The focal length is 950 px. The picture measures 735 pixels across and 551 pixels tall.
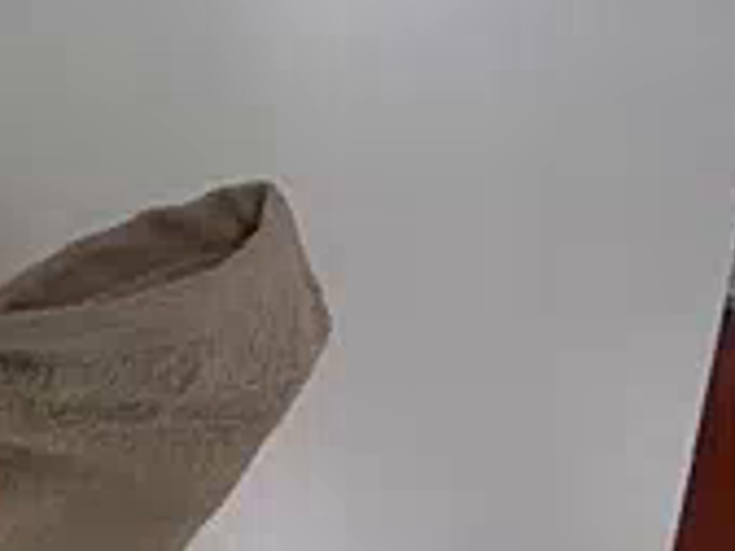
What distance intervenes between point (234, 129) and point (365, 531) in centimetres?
18.3

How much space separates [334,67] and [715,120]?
0.262 metres

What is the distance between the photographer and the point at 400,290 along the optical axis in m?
0.383

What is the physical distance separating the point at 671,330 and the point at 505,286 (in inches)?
5.95

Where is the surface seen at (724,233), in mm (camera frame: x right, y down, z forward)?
(198, -22, 549)

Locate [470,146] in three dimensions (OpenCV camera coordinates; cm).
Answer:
(4.1, -5.2, 39.4)

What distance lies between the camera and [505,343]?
43.7 centimetres

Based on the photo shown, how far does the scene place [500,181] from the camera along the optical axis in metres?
0.412

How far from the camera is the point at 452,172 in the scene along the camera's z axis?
0.390 m

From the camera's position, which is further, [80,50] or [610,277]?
[610,277]

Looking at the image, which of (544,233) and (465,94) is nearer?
(465,94)

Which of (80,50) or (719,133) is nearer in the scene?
(80,50)

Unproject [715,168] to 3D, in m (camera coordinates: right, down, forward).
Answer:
(0.185, -0.056, 0.527)

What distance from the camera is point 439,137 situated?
0.381 m

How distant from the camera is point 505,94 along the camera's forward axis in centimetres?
40.3

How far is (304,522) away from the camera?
37.4 centimetres

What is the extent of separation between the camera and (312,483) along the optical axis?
0.372 m

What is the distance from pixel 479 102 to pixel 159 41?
0.148 metres

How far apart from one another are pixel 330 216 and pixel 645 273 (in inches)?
8.66

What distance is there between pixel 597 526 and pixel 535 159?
222mm

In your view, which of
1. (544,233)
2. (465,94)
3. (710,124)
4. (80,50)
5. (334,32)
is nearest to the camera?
(80,50)

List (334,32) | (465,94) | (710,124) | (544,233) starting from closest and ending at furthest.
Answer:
(334,32) < (465,94) < (544,233) < (710,124)

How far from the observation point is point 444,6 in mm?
370
